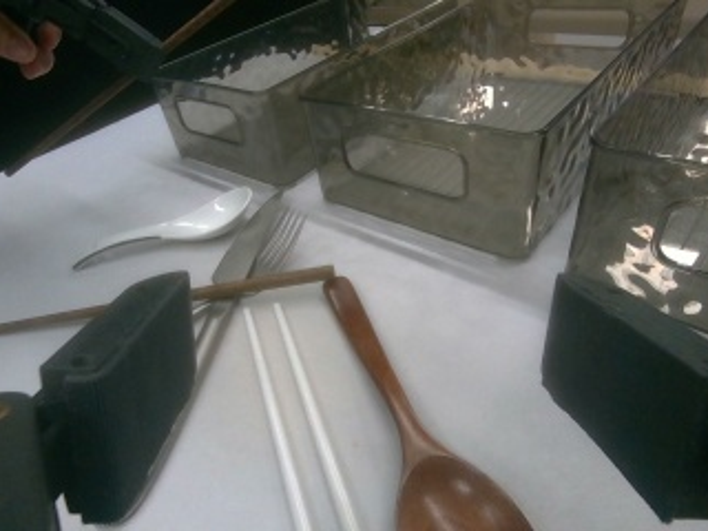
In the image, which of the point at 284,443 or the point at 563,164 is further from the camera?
the point at 563,164

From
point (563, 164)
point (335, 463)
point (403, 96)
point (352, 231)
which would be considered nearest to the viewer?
point (335, 463)

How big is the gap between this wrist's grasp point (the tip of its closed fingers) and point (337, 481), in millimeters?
106

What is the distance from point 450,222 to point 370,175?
0.057 m

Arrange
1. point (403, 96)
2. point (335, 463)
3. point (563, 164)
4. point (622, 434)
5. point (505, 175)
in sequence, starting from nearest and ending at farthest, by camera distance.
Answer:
point (622, 434)
point (335, 463)
point (505, 175)
point (563, 164)
point (403, 96)

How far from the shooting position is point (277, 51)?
1.637 feet

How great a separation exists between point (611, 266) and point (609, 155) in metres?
0.054

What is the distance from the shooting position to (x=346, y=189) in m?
0.321

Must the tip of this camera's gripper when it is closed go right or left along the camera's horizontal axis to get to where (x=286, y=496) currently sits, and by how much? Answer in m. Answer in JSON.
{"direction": "left", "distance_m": 0.028}

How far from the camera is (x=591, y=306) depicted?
8.6cm

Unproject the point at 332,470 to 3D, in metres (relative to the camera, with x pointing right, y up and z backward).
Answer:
(-0.008, -0.081, -0.189)

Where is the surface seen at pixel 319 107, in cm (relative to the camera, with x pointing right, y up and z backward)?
(-2.1, 9.5, -28.9)

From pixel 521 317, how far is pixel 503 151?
8.0 cm

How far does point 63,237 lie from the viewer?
0.353 metres

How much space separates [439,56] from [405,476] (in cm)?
35.7

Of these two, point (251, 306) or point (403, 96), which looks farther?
point (403, 96)

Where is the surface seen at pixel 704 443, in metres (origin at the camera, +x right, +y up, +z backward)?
(0.047, -0.024, -0.066)

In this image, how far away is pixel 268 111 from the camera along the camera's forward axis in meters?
0.325

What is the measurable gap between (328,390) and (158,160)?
0.319 m

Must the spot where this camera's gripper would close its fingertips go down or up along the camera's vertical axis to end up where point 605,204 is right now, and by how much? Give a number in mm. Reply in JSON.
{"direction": "up", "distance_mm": 32}

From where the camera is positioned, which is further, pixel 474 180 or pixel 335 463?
pixel 474 180

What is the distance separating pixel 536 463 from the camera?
18.3cm

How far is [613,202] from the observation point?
20.7 centimetres

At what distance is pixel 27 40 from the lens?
25.1cm

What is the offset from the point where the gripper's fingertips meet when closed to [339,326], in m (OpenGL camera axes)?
(-0.010, -0.025, -0.137)

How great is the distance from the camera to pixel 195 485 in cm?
19.0

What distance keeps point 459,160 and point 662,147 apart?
15.6cm
